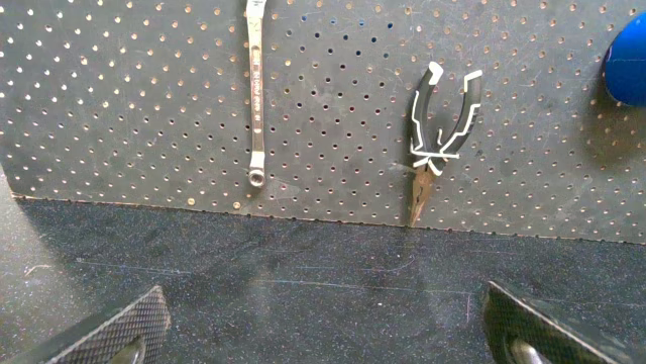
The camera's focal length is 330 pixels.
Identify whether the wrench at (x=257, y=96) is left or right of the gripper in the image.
left
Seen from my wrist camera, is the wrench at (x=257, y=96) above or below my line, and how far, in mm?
8 mm up
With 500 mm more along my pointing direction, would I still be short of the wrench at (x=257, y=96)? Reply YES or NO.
NO
